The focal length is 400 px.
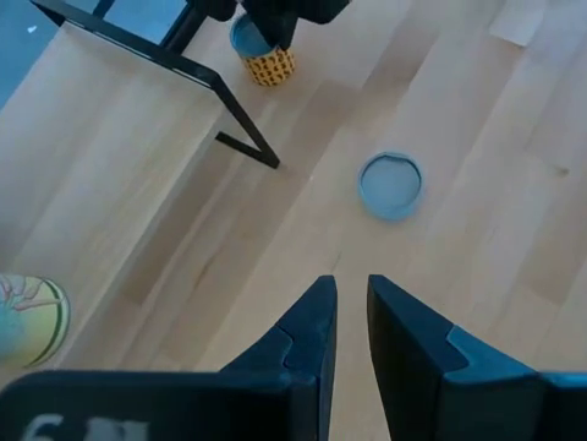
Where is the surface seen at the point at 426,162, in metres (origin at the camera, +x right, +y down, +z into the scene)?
(0.144, -0.063, 0.422)

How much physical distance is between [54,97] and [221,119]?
162 mm

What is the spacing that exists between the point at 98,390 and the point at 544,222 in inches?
17.19

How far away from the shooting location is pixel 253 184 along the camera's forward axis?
46.2cm

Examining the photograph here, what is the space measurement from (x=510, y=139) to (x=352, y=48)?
0.21 meters

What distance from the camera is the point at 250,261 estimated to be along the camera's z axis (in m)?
0.44

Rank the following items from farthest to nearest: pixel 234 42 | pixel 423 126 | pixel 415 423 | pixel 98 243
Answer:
pixel 234 42
pixel 423 126
pixel 98 243
pixel 415 423

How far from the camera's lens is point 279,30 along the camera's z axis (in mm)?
407

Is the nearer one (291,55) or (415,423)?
(415,423)

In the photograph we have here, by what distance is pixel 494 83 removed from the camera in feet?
1.40

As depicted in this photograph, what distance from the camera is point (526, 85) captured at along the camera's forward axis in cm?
41.8

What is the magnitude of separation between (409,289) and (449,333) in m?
0.34

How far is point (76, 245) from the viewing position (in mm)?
319

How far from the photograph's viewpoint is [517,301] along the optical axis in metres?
0.37

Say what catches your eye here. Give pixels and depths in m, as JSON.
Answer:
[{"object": "small yellow-label can", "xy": [268, 61], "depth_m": 0.456}]

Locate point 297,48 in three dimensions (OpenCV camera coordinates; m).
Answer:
(0.006, -0.214, 0.493)

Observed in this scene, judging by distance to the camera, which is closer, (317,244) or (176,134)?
(176,134)

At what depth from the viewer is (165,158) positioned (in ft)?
1.05
